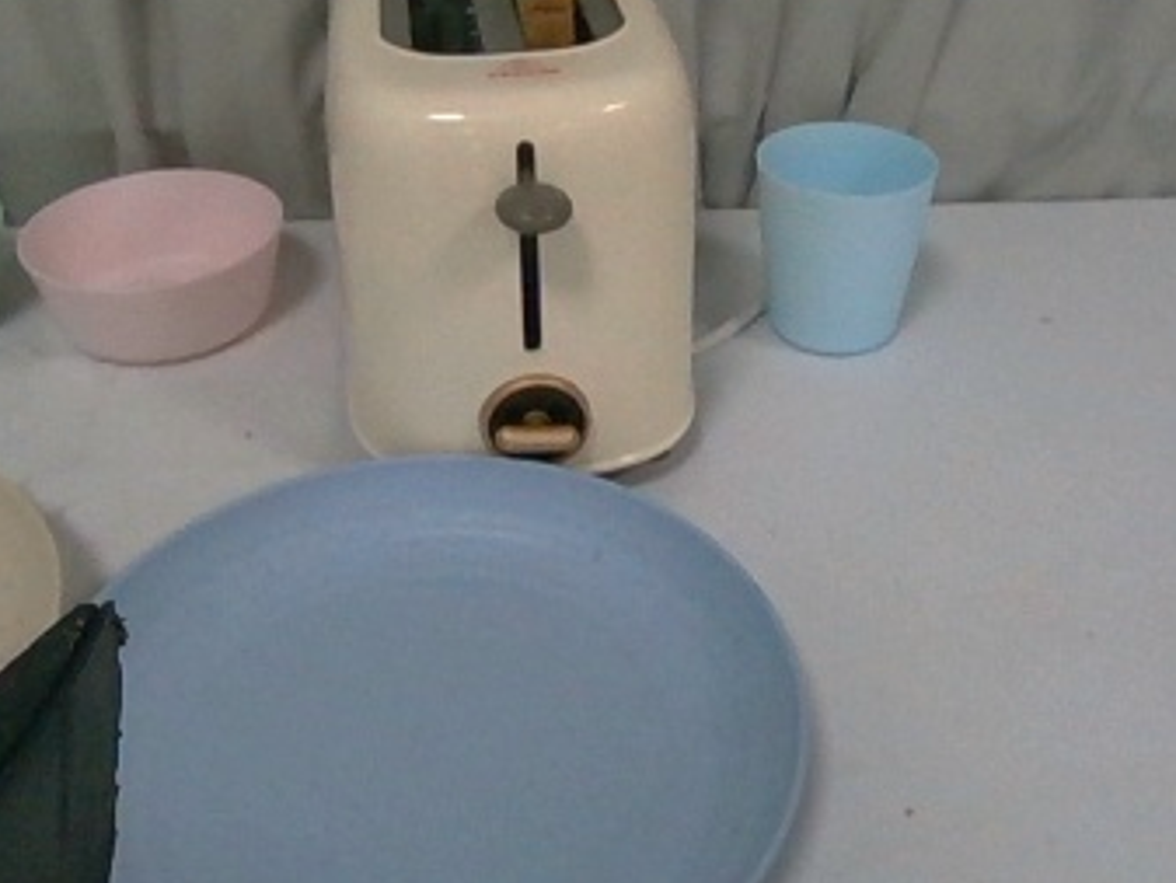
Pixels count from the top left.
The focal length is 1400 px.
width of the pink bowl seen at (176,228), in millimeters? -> 113 millimeters
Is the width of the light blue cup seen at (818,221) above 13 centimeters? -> nope
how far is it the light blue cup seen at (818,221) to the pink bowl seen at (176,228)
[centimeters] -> 31.0 centimeters
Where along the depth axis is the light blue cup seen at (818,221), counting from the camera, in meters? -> 0.576 meters
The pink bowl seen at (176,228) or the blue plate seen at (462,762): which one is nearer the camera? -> the blue plate
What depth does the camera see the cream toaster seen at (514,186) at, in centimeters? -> 44.9 centimeters
